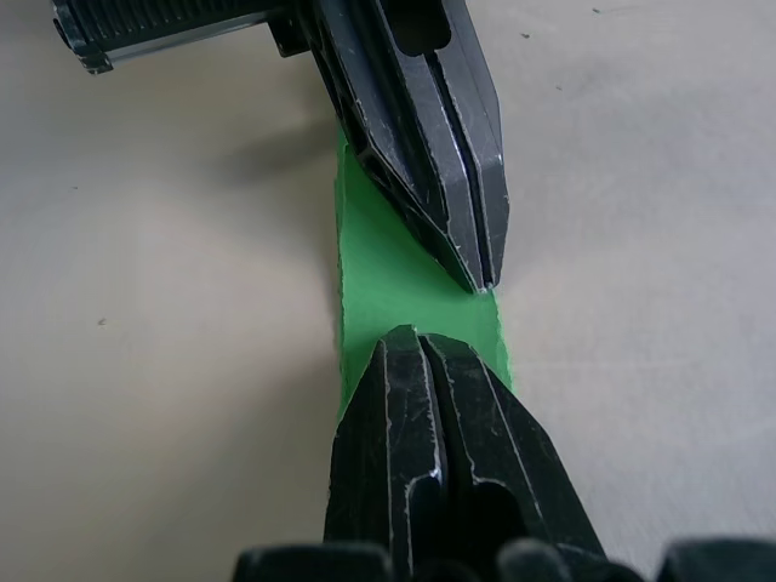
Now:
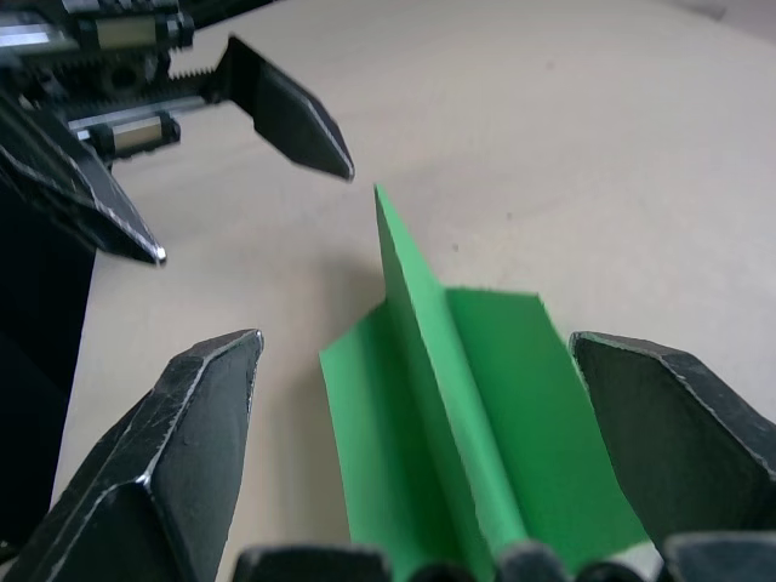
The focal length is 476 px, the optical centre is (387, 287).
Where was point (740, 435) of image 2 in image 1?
on the gripper
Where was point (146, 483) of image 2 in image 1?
on the gripper
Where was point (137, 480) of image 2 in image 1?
on the gripper
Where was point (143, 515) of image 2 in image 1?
on the gripper
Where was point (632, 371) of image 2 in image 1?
on the gripper
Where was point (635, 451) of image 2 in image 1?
on the gripper
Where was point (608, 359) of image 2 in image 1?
on the gripper
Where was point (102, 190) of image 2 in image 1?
moved
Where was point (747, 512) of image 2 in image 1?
on the gripper
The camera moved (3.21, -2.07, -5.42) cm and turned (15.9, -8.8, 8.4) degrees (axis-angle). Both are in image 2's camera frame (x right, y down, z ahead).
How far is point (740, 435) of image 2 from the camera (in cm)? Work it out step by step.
Match in image 1: it moves with the camera, so can't triangulate
Estimated depth ≈ 6.1 cm
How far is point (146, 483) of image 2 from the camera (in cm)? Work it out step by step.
Match in image 1: it moves with the camera, so can't triangulate
Estimated depth ≈ 5.7 cm
